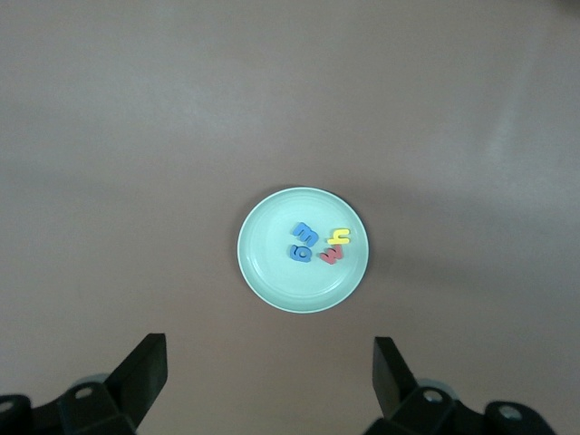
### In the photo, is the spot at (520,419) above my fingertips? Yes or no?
No.

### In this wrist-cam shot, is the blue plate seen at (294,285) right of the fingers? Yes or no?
Yes

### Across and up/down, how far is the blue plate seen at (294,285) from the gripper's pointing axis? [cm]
Shift 1.3 cm to the right and 7.6 cm down.

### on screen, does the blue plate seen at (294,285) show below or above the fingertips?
The blue plate seen at (294,285) appears above the fingertips in the frame.

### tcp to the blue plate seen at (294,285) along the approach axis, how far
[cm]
That'd be 40.0 cm.

